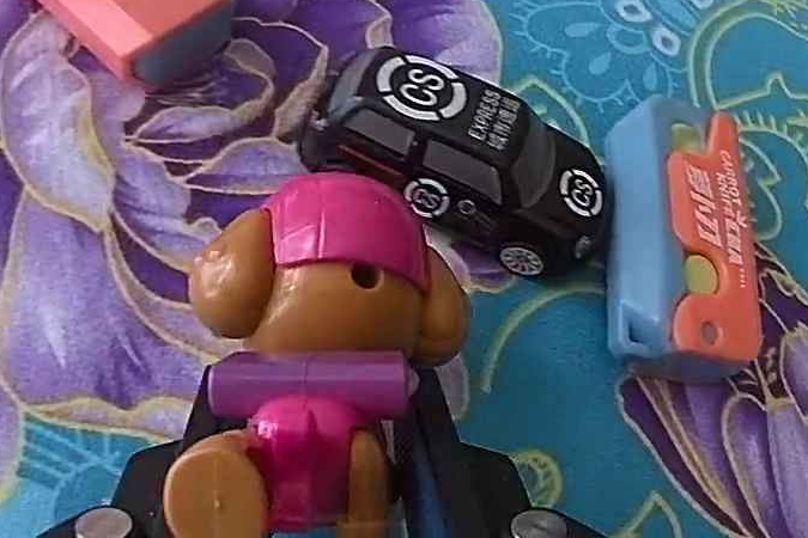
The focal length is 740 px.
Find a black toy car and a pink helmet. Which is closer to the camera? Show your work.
Black toy car: at (407, 121), depth ≈ 14.9 cm
Pink helmet: at (328, 218), depth ≈ 11.9 cm
Depths: 11.9 < 14.9
Closer: pink helmet
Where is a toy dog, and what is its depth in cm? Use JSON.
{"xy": [334, 288], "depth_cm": 11.4}
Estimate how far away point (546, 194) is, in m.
0.153
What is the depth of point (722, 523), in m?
0.137
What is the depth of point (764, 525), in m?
0.137
